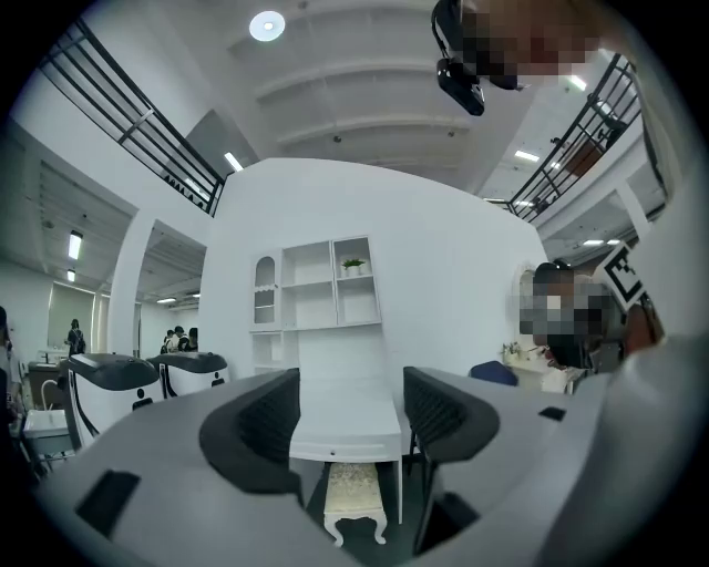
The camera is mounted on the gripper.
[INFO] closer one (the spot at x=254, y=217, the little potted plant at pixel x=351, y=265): the little potted plant at pixel x=351, y=265
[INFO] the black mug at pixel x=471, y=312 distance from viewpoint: not in frame
